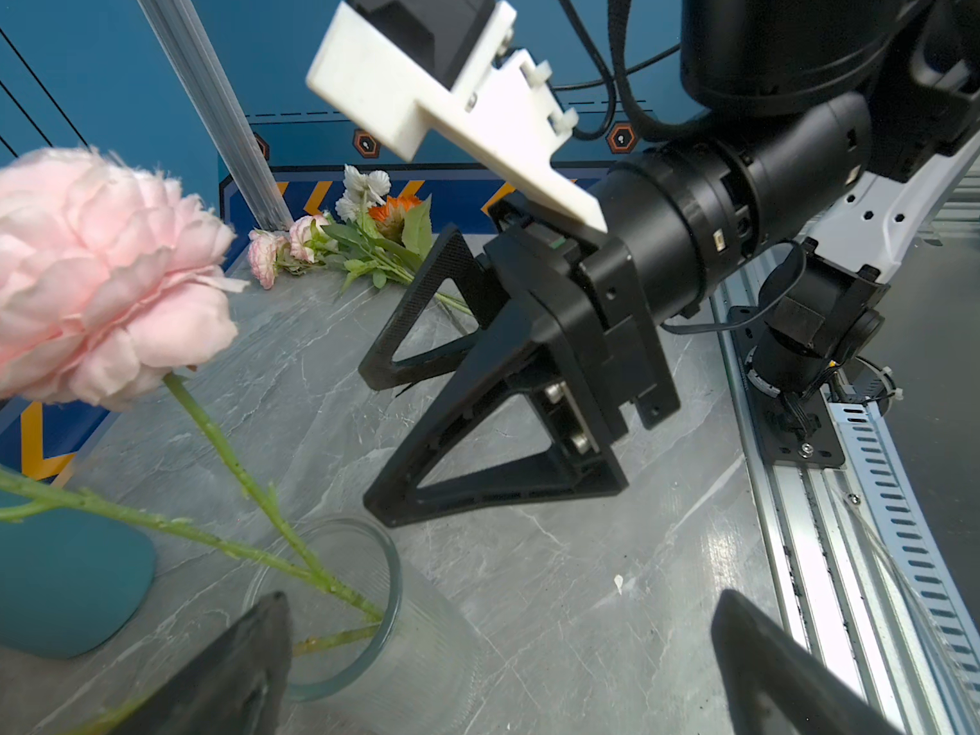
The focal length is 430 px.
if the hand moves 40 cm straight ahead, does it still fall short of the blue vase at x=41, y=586 No
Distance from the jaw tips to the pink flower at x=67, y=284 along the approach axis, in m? 0.041 m
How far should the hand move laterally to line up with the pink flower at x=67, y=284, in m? 0.103 m to the left
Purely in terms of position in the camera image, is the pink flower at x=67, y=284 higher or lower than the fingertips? Higher
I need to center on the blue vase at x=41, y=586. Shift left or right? Left
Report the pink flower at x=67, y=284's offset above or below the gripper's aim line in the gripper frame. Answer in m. 0.058 m up
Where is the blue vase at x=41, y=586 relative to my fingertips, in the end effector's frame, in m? 0.325 m to the left, 0.180 m down, 0.152 m forward
